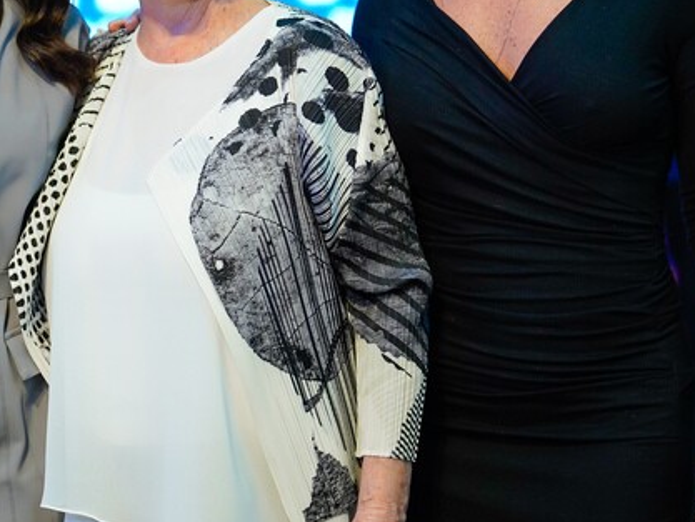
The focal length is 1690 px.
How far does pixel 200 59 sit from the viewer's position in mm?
1902

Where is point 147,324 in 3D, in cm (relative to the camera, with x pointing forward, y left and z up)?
(182, 22, -7)

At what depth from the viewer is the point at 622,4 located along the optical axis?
75.7 inches

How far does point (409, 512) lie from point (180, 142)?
0.56 meters

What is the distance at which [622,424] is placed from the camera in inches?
77.7

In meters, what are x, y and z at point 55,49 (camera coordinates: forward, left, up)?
(2.06, 0.36, 0.26)

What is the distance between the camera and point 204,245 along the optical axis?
1.80 meters

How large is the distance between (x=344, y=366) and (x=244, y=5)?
428mm

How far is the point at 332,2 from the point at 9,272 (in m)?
3.77

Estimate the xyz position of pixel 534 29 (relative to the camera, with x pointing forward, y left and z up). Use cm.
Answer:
(195, -21, 27)

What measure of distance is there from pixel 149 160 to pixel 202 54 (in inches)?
5.6

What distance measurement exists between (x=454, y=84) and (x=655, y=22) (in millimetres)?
236

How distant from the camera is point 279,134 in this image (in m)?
1.81

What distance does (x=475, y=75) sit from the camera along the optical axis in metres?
1.94

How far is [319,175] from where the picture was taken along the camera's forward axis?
5.98ft

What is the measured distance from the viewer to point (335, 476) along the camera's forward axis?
185 centimetres

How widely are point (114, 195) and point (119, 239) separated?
0.19ft

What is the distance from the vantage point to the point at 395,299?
73.5 inches
